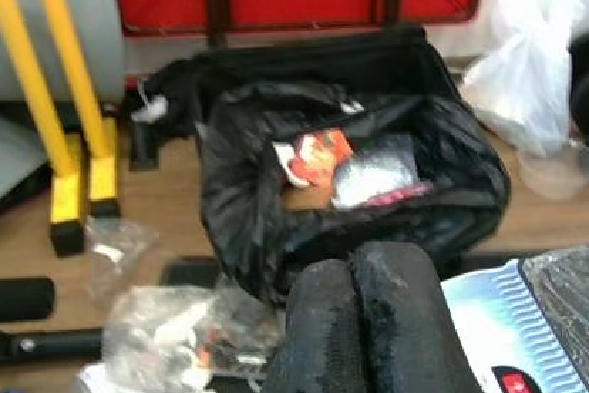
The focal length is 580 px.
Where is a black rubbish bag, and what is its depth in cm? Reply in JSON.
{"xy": [266, 244], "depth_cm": 84.1}
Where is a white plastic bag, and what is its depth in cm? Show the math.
Location: (515, 88)
Edges: (472, 65), (570, 76)
Apparent size = sqrt((570 - 472)^2 + (76 - 65)^2) = 99 px
Real size: about 21.2 cm
Depth = focal length * real size / apparent size = 580 * 21.2 / 99 = 124.2 cm
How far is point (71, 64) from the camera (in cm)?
105.0
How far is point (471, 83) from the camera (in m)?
1.34
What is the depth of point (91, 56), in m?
1.09
